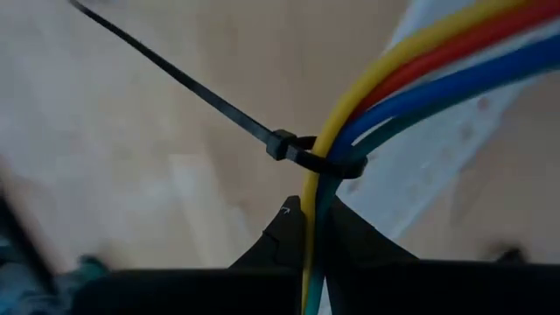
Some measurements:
Prompt: Distance from camera: which is greater, the surface at <26, 58> or the surface at <80, 186>? Format: JSON
Response: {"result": "surface at <80, 186>"}

Prompt: The surface at <225, 178> is further than the surface at <298, 219> by how much, in centimetres? Format: JSON
Response: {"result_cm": 15.6}

Prompt: Between the surface at <225, 178> and the surface at <298, 219>, what's the distance, in centimetres? Format: JSON
Response: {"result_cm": 16.5}

Prompt: Estimate the distance from the camera to the surface at <229, 52>. (in centimetres) Format: JSON
Response: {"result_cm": 18.7}

Prompt: Less than 10 cm between the lens and the surface at <158, 113>? Format: JSON
Response: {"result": false}

